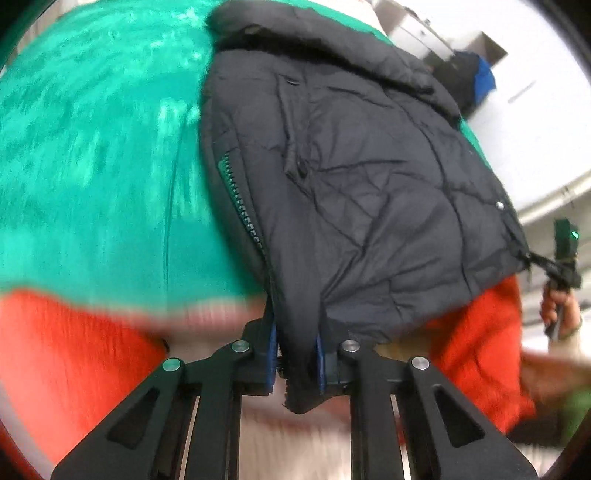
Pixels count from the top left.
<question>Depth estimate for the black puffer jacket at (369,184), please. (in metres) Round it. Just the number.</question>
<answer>0.15</answer>
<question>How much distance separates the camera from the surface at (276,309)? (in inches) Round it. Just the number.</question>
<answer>4</answer>
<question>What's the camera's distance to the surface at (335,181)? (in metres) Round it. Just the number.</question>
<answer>0.14</answer>
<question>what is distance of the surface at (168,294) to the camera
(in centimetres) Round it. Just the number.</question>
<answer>12</answer>
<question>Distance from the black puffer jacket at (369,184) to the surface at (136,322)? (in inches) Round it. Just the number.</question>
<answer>7</answer>
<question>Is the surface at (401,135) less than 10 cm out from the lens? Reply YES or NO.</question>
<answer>NO</answer>
